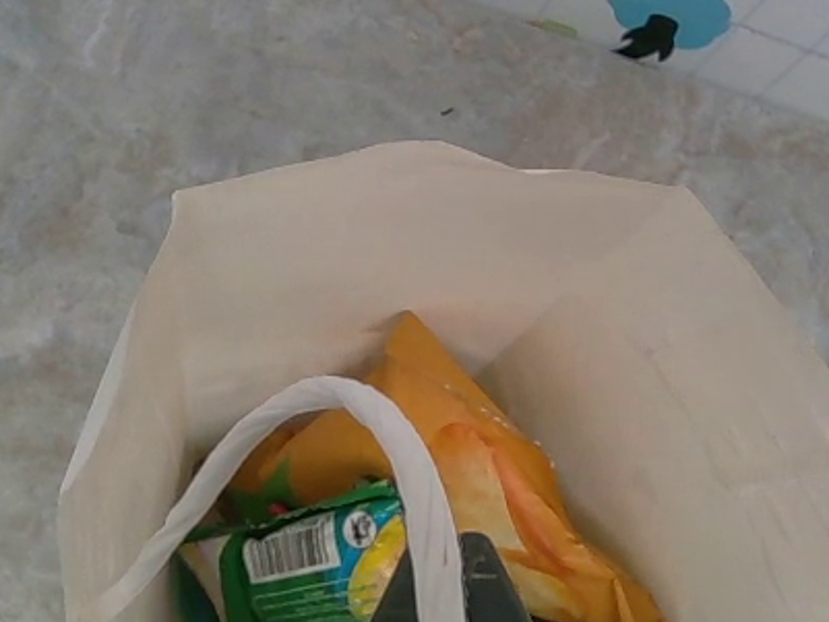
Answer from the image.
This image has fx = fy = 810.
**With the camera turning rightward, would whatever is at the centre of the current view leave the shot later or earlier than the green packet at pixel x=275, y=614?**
Later

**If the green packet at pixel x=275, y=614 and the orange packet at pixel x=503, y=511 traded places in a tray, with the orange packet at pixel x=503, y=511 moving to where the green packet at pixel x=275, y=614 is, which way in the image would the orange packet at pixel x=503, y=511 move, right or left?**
Left

